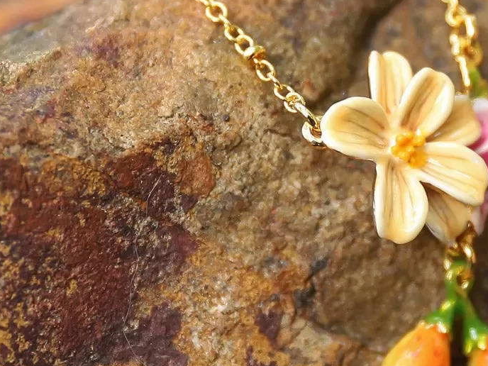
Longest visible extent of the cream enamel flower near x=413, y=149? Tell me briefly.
Best guess, 1.7 cm.
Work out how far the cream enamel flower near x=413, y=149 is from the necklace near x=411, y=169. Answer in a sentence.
I'd say 0.2 cm.
